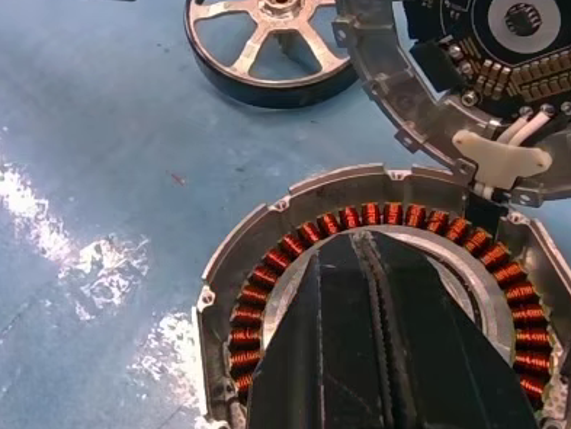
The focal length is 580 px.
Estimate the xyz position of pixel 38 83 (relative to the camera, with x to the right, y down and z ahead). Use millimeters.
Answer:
(-125, -66, 289)

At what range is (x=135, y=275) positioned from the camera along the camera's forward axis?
0.205 meters

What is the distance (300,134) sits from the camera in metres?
0.235

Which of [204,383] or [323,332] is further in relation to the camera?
[204,383]

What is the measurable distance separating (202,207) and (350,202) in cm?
6.9

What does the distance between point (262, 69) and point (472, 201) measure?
0.141 meters

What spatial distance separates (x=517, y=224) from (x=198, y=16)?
0.162m

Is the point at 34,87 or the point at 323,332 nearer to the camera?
the point at 323,332

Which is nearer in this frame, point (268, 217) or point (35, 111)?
point (268, 217)

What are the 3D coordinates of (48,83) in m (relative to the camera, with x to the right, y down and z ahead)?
(-0.119, -0.066, 0.287)

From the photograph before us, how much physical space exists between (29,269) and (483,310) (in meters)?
0.161

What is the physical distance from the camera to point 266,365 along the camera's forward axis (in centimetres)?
7.4

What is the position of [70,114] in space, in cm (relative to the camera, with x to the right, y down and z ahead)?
(-10.1, -4.7, 26.8)

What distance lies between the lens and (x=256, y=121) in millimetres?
244

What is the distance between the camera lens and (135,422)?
17.3 cm

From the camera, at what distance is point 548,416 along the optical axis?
0.132m

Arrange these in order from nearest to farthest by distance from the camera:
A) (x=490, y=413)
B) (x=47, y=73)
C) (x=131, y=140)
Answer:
(x=490, y=413) → (x=131, y=140) → (x=47, y=73)

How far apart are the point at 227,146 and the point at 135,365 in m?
0.096

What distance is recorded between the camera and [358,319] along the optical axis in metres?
0.074

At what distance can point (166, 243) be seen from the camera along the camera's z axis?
0.692 ft

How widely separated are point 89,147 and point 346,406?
21.6 centimetres

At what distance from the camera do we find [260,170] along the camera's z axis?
0.226 metres

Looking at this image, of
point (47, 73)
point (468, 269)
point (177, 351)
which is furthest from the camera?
point (47, 73)
